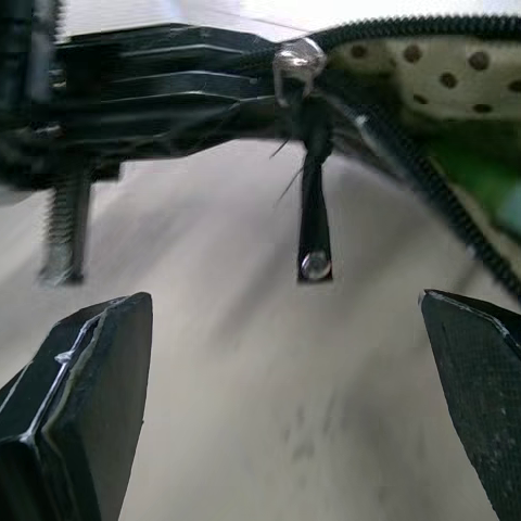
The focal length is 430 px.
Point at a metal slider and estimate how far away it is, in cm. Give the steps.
Position in the image: (301, 59)
Opposite edges: (274, 60), (313, 82)
Size in the image = √((313 - 274)² + (82 - 60)²) = 45 px
Real size ≈ 1.0 cm
Distance from the camera = focal length × real size / size in the image = 430 × 1.0 / 45 = 9.6 cm
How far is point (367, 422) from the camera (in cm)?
14.0
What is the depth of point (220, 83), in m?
0.111
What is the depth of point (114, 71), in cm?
11.5
